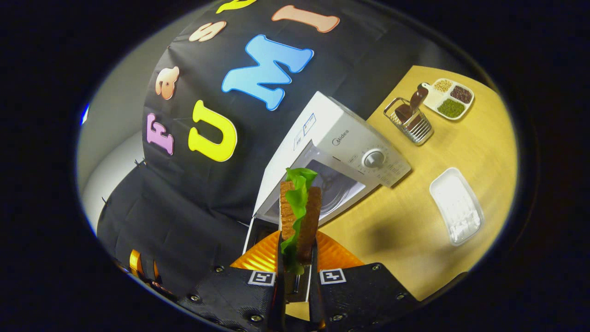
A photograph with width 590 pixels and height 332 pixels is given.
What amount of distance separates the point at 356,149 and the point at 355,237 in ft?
0.963

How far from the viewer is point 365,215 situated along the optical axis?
1.198 feet

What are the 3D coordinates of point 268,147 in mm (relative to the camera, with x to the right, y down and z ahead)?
(-125, -110, 667)

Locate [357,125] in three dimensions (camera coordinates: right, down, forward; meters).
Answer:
(0.098, -0.078, 0.208)

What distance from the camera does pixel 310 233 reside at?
0.112 meters

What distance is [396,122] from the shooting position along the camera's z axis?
0.982 ft

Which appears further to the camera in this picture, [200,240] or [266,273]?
[200,240]

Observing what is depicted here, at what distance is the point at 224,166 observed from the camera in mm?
721

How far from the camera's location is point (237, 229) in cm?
80.2

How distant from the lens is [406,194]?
271mm

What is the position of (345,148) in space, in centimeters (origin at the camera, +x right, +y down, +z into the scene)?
(8.5, -3.8, 23.6)

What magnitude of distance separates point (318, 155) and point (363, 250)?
12.11 inches

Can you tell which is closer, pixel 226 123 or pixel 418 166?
pixel 418 166

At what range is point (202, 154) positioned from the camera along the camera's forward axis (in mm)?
682

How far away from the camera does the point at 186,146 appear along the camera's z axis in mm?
651

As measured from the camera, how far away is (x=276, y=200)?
1.257 feet

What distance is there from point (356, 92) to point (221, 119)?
0.588 m

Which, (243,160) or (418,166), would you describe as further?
(243,160)

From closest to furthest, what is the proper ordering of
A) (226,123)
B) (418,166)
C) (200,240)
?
(418,166)
(226,123)
(200,240)

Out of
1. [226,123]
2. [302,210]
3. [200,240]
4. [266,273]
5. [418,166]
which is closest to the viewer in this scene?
[266,273]

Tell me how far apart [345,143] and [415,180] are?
0.712 feet

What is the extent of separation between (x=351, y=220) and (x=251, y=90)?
661 millimetres

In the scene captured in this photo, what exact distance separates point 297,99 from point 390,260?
66.4 centimetres
